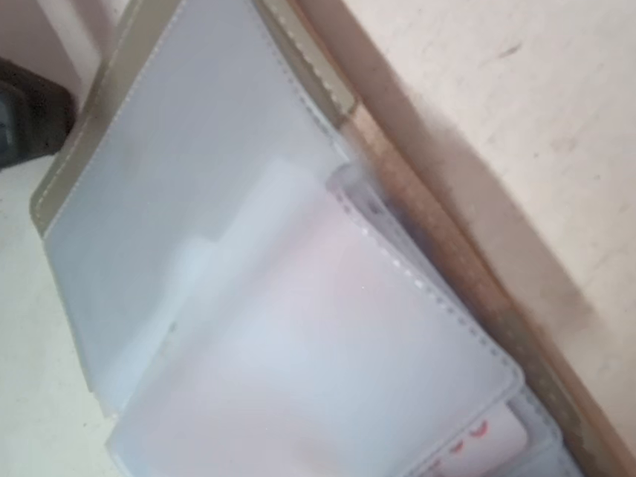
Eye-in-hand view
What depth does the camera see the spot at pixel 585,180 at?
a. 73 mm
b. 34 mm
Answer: a
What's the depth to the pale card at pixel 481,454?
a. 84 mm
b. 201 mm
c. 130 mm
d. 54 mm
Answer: a
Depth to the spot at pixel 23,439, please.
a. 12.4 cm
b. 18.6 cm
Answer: b
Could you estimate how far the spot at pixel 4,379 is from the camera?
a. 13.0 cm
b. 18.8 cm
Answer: b
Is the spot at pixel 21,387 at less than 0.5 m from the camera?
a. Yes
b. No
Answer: a
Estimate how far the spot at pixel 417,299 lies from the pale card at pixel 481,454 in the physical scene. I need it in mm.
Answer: 28 mm.
